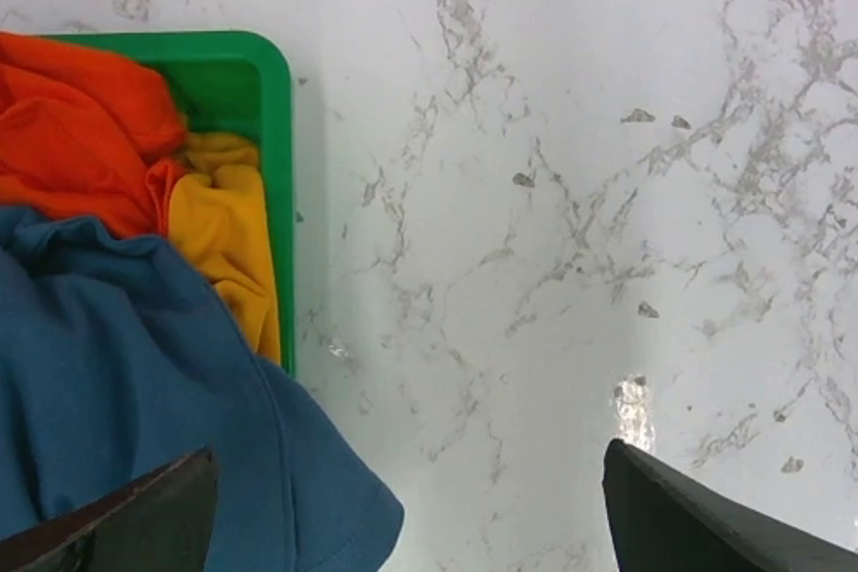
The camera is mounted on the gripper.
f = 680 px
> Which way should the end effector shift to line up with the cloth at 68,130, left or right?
Left.
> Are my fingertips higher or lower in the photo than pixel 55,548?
Higher.
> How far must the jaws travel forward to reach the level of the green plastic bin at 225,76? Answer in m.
0.18 meters.
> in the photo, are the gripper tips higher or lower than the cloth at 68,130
Lower.
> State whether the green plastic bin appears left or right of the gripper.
Left.
